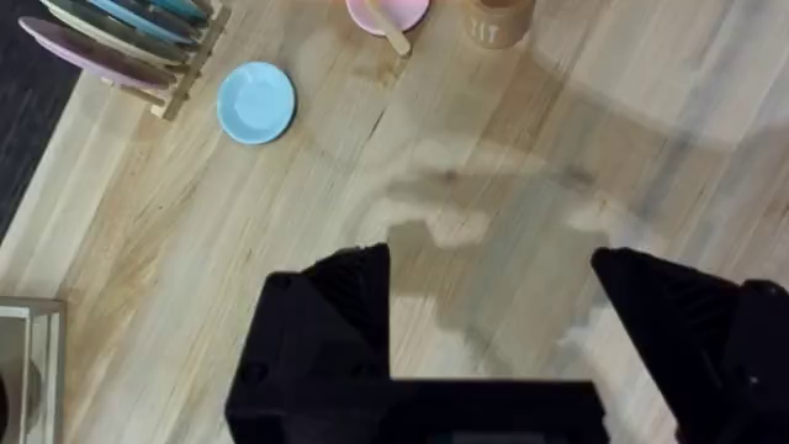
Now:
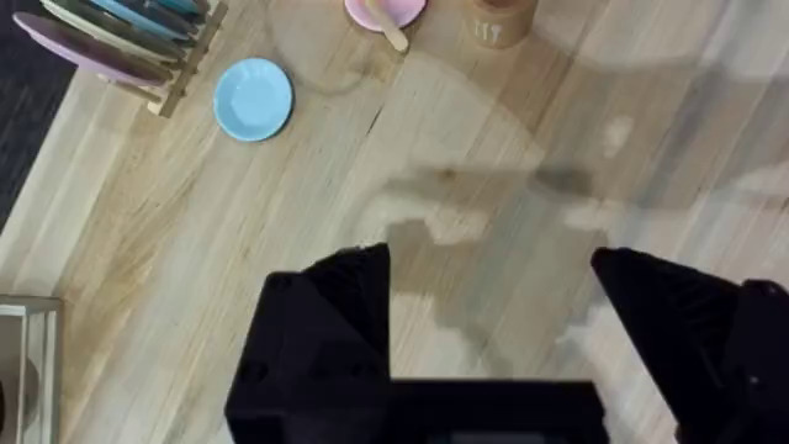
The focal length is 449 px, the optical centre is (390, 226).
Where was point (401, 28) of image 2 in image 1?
[403, 32]
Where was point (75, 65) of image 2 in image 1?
[80, 69]
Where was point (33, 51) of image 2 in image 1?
[37, 54]
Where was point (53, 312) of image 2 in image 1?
[56, 314]
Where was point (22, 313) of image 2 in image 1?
[26, 315]
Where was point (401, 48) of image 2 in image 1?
[403, 52]
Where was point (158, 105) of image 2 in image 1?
[162, 108]
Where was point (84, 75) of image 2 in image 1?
[88, 79]
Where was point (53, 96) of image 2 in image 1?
[57, 100]
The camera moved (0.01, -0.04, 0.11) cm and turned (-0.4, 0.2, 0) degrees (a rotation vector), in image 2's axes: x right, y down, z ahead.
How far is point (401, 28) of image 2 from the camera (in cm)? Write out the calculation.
In image 1: (403, 32)
Lens distortion: small
Corrected for the turn = (403, 32) rotated by (0.4, -0.2, 0) degrees = (401, 28)
Shift in x = 401 - 401 = 0 px, too small to triangulate
Estimated depth ≈ 41.3 cm
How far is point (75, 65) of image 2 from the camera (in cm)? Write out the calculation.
In image 1: (80, 69)
Lens distortion: small
Corrected for the turn = (80, 69) rotated by (0.4, -0.2, 0) degrees = (77, 65)
Shift in x = 77 - 75 = 2 px, too small to triangulate
Estimated depth ≈ 143.1 cm
